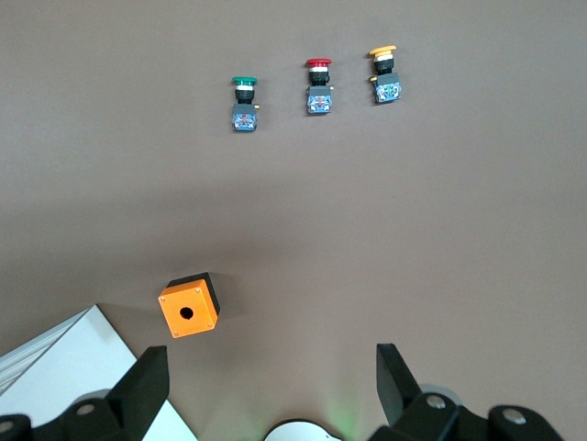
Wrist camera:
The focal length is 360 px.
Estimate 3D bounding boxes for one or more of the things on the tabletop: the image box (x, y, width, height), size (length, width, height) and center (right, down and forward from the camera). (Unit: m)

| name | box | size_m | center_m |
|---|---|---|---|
| orange box | [159, 273, 61, 65] | [0.083, 0.081, 0.065] | [-0.169, 0.136, 0.601] |

